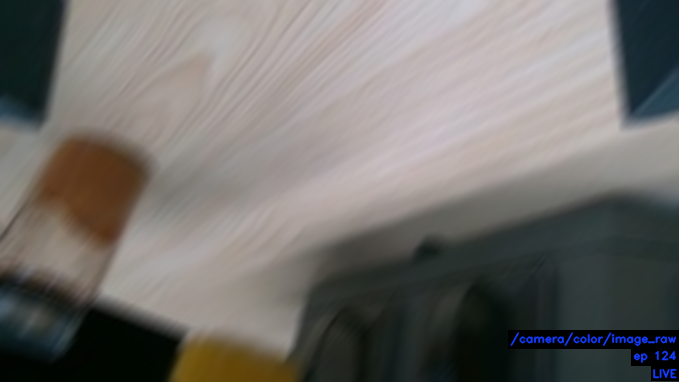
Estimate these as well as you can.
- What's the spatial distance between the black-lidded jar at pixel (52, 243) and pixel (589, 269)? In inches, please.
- 10.6 inches
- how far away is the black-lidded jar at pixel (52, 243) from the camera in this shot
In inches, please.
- 13.3 inches
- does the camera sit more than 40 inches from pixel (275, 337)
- no
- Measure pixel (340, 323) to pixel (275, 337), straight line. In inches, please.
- 11.2 inches
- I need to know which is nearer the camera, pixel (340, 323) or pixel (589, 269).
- pixel (589, 269)
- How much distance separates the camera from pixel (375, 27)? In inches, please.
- 9.7 inches
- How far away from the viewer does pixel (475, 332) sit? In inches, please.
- 11.8 inches
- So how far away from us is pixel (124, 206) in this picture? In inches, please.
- 14.5 inches
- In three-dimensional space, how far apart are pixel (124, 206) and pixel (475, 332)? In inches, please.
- 8.2 inches
